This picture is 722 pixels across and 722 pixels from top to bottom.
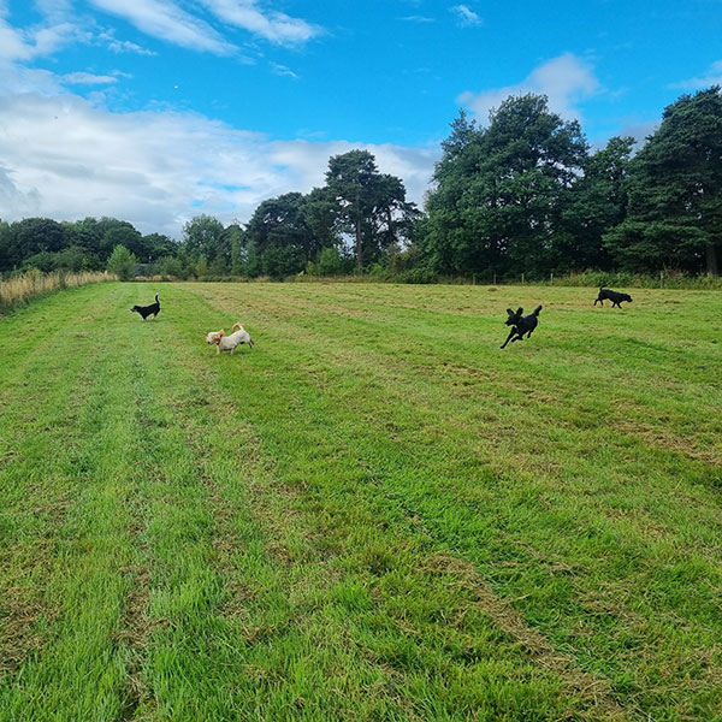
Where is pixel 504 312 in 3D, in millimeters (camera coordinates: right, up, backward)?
(5254, 1781, -15297)

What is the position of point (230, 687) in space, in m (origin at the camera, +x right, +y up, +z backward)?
(-0.55, -1.37, -1.76)

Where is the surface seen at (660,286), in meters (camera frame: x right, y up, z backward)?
(17.90, 4.43, -25.06)

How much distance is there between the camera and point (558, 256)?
3822 cm

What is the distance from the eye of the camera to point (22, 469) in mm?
3625

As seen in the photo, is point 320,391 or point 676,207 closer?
point 320,391

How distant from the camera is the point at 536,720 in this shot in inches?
65.4

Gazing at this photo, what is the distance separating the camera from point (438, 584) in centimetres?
235

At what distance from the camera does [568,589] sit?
232 cm

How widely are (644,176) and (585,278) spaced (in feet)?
34.3

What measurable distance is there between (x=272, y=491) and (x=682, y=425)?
4630mm

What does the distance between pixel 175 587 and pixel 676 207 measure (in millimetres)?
40422

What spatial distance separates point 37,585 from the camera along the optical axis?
230cm

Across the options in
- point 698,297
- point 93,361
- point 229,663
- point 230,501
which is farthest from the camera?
point 698,297

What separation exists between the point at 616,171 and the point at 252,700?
159 ft

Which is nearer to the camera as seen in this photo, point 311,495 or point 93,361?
point 311,495

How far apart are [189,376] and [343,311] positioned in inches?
392

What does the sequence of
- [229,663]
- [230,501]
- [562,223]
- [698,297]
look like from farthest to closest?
1. [562,223]
2. [698,297]
3. [230,501]
4. [229,663]

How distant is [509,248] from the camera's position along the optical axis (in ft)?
132

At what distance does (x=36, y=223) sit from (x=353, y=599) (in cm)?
10220

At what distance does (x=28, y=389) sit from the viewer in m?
6.07

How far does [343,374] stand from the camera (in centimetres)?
705

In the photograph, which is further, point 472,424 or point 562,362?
point 562,362
